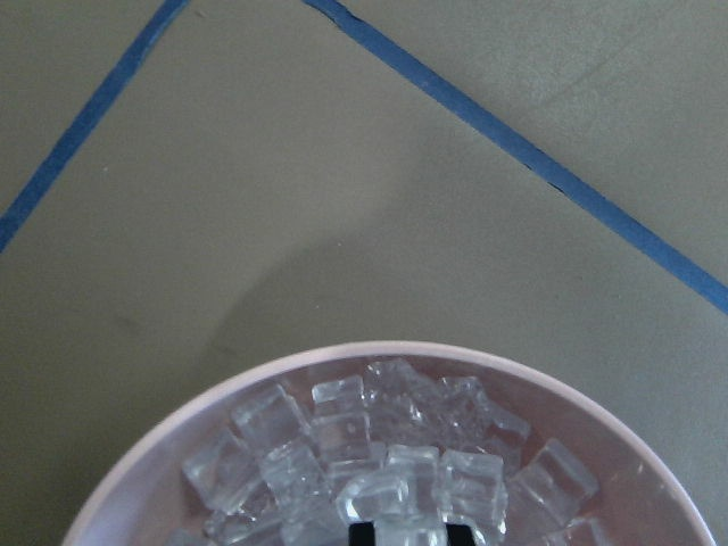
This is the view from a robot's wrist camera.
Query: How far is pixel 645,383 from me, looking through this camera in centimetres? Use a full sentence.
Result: The depth of pixel 645,383 is 24.6 centimetres.
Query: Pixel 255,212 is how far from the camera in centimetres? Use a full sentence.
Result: Relative to the camera, pixel 255,212 sits at a depth of 24.3 centimetres.
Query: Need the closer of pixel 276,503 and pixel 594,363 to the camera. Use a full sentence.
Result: Of pixel 276,503 and pixel 594,363, the lower depth value goes to pixel 276,503.
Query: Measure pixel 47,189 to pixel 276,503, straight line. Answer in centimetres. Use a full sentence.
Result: The vector from pixel 47,189 to pixel 276,503 has a length of 17.5 centimetres.
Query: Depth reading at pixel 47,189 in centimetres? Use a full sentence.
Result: The distance between the lens and pixel 47,189 is 24.2 centimetres.
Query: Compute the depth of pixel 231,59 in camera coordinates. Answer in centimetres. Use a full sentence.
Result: The distance between the lens and pixel 231,59 is 24.3 centimetres.
